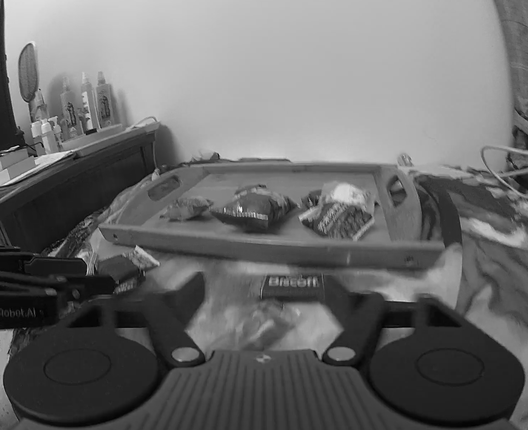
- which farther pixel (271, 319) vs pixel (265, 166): Pixel (265, 166).
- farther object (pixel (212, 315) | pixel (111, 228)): Pixel (111, 228).
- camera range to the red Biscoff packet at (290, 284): 19.5 cm.
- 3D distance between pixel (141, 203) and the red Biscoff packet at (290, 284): 24.6 cm.
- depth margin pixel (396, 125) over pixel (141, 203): 19.3 cm.
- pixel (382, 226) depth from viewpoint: 25.9 cm.
